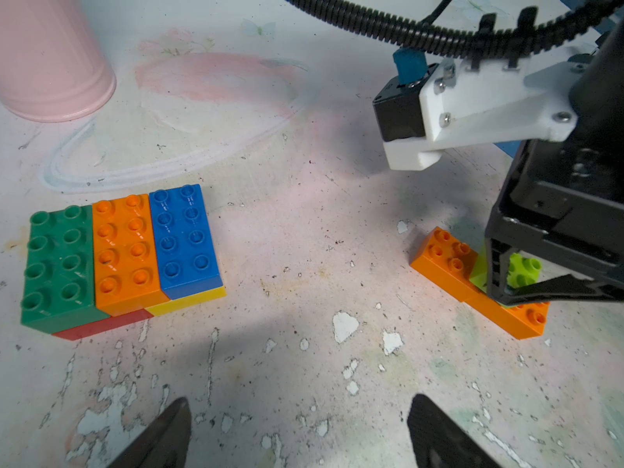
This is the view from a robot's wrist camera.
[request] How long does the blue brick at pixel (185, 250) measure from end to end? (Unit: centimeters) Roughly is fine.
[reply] 7 cm
